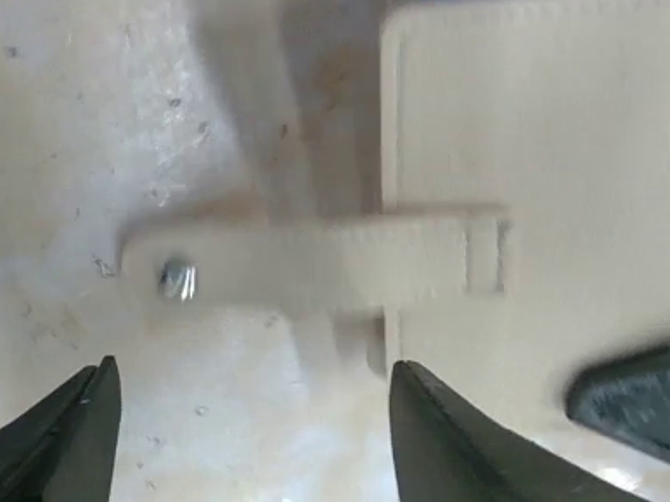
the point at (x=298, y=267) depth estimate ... 6.4 inches.
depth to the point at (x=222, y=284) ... 6.9 inches.
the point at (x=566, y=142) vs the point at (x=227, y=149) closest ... The point at (x=566, y=142).
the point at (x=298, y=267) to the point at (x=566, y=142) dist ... 2.3 inches.
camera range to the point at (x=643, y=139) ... 5.7 inches.
